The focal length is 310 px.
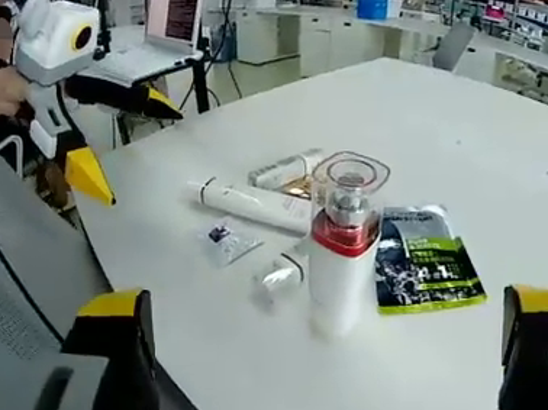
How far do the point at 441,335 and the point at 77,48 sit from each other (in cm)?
41.6

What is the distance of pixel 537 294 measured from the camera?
73 mm

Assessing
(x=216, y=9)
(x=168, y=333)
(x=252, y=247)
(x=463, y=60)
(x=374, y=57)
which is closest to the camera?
(x=168, y=333)

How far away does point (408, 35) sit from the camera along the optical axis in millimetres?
2521

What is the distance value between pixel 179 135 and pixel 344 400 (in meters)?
0.524

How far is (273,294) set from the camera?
0.963ft

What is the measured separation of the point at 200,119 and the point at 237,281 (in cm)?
42.5

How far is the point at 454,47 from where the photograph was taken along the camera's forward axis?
1568 mm

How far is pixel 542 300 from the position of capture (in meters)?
0.069

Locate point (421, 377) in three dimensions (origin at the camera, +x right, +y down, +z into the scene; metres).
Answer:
(0.114, 0.152, 0.207)

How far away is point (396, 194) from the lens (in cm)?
39.7

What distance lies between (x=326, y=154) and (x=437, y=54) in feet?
6.380

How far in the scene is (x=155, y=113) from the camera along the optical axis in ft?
0.995

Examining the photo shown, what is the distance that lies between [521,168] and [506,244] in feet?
0.738

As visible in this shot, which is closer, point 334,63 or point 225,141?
point 225,141

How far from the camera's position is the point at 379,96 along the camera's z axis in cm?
69.9

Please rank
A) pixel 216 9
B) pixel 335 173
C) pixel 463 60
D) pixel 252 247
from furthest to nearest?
pixel 216 9, pixel 463 60, pixel 252 247, pixel 335 173

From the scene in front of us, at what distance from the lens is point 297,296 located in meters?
0.291

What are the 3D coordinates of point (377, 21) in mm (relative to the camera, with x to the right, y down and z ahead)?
(868, -1600, 2199)

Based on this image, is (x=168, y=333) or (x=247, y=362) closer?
(x=247, y=362)

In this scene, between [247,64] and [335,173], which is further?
[247,64]

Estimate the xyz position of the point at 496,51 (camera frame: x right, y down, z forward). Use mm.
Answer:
(1584, -1074, 1556)

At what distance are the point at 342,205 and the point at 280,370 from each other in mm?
159
